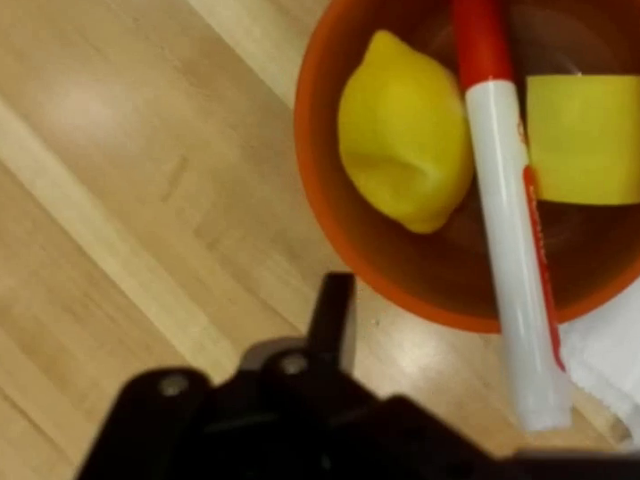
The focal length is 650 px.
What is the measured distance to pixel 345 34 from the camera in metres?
0.209

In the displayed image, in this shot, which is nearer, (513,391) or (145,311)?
(513,391)

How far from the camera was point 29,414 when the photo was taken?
15.36 inches

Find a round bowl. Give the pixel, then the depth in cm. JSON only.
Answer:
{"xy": [605, 262], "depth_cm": 19.9}

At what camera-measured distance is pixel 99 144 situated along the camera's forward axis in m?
0.322

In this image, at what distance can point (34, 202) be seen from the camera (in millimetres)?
348

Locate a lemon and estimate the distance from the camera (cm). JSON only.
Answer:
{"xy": [403, 133], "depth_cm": 19.6}

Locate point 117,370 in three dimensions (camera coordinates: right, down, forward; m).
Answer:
(-0.102, 0.067, 0.354)

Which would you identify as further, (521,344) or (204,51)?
(204,51)

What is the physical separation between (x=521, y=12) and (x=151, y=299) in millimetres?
218

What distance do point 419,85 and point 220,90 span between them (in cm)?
11.8

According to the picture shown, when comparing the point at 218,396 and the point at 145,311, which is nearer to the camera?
the point at 218,396

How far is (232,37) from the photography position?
0.279 m

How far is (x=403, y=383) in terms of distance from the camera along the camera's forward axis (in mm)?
286

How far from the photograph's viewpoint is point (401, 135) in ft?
0.643

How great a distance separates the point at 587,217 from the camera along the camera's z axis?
21.9cm

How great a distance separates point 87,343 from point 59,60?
0.463ft

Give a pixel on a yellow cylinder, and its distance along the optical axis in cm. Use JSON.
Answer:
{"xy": [593, 139], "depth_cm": 17.5}

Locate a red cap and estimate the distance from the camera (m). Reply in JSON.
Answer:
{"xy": [484, 34], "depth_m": 0.193}

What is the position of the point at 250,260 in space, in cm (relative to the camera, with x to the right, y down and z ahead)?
(-3.1, 0.9, 30.4)

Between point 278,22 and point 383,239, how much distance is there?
0.346 ft
